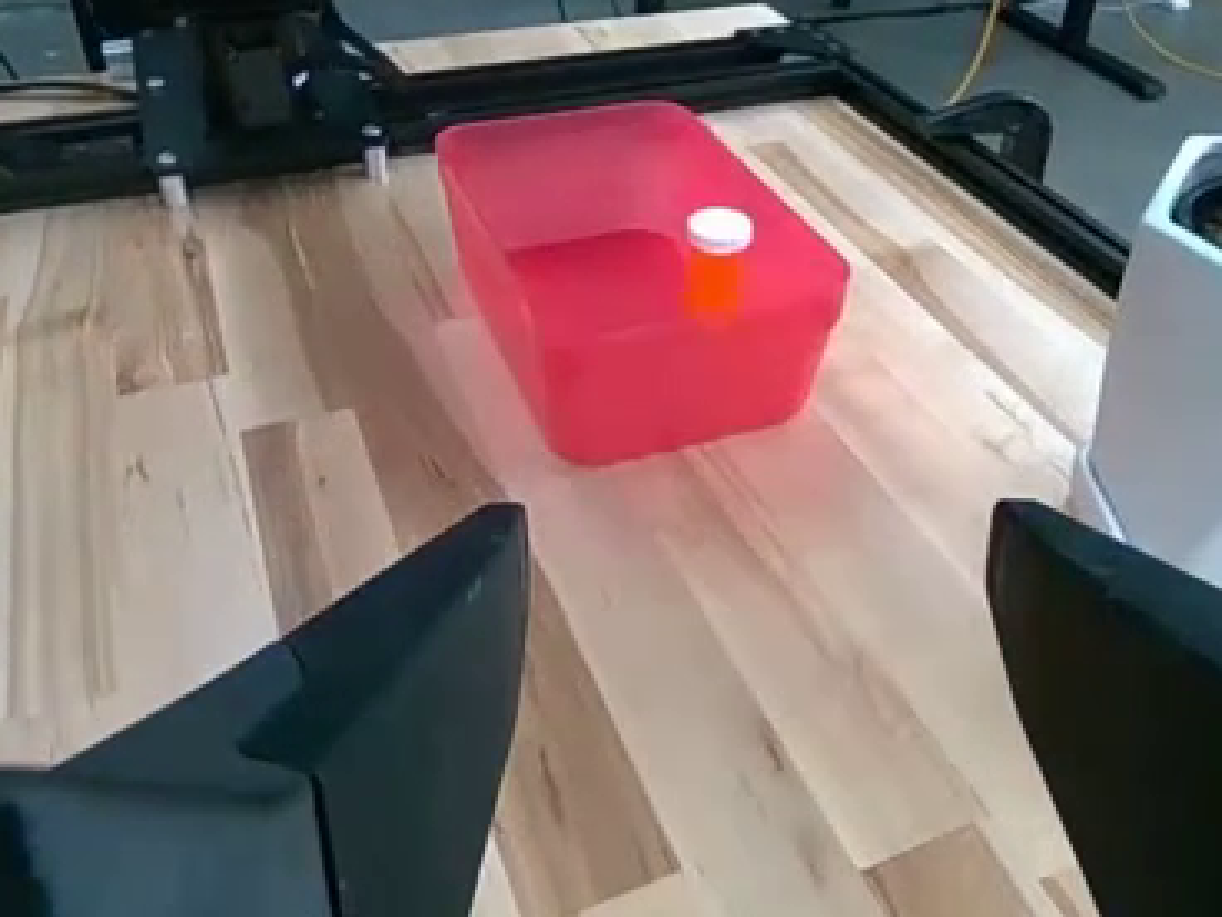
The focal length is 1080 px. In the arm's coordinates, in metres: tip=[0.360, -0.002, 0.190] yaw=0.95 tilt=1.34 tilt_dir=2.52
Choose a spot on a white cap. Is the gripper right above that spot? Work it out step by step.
White cap: pixel (718, 227)
Going straight down, the gripper lands: below the image
Offset right in the image ≈ 0.009 m
Offset up in the image ≈ 0.315 m
Image right, in the arm's axes = (cos(yaw), sin(yaw)) = (cos(0.95), sin(0.95)) = (0.582, 0.813)
Image up, in the arm's axes = (-sin(yaw), cos(yaw)) = (-0.813, 0.582)
Move = offset right × image right + offset up × image up = 0.009 × (0.582, 0.813) + 0.315 × (-0.813, 0.582) = (-0.251, 0.191) m
Goal = tip + move = (0.360, -0.002) + (-0.251, 0.191) = (0.109, 0.189) m
Distance to move = √((-0.251)² + 0.191²) = 0.315 m
Lined up (within 0.02 m)? 0.315 ≥ 0.02, so no
